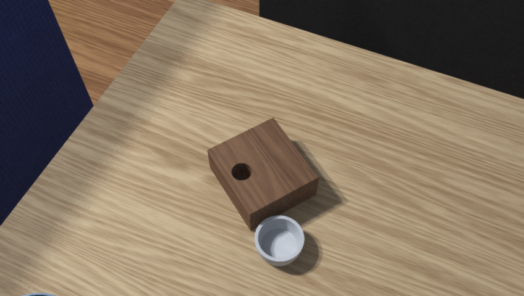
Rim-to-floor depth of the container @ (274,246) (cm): 1.8
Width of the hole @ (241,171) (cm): 2.1
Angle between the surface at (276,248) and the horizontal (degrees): 0
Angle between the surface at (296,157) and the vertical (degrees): 90
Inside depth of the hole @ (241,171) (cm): 2.1
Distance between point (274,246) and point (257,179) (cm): 7.0
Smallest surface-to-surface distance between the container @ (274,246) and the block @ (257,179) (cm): 0.5
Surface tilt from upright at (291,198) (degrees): 0
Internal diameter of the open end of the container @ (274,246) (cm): 4.2
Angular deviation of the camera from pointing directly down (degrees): 33
